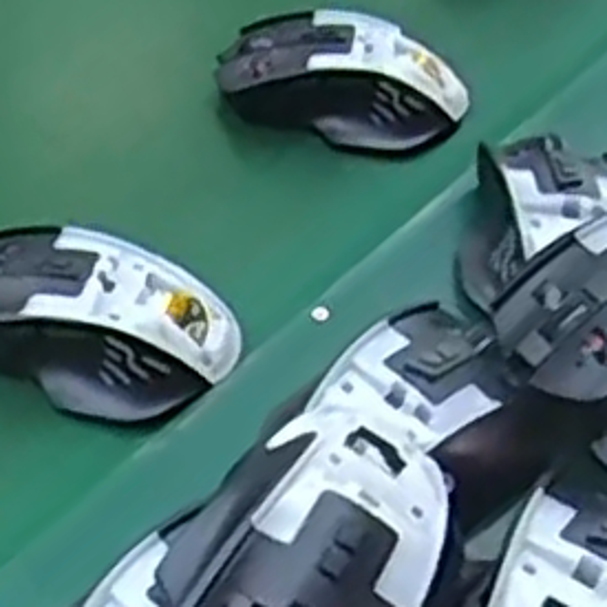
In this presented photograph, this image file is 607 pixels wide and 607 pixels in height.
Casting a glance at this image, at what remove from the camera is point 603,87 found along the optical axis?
0.780 metres

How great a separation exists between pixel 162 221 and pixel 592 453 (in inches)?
28.23

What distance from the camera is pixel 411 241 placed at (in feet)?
1.976

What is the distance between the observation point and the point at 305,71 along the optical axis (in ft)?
2.060

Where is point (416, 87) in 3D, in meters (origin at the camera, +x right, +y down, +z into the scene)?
(0.053, -0.102, 0.632)

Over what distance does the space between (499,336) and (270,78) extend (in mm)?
202

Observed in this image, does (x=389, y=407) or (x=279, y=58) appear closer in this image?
(x=389, y=407)

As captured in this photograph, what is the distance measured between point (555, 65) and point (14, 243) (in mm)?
379

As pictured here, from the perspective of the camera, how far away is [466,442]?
475mm

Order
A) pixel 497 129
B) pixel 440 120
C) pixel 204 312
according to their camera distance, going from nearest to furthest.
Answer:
pixel 204 312
pixel 440 120
pixel 497 129

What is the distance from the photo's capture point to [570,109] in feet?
2.571

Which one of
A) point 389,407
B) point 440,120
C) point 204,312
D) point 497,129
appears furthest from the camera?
point 497,129

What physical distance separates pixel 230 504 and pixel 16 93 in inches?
30.22

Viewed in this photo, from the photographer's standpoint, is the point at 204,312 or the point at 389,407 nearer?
the point at 389,407

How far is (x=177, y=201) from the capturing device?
114.7 cm

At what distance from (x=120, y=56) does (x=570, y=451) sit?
0.702 metres

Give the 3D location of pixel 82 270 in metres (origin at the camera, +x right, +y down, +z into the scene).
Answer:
(-0.084, -0.013, 0.508)

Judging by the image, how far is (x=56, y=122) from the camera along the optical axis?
3.635ft

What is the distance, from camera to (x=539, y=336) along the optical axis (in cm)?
48.3

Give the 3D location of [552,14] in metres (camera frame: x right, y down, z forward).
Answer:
(0.145, -0.168, 0.781)

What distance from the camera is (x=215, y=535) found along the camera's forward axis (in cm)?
38.7

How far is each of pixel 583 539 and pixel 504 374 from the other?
8.7cm
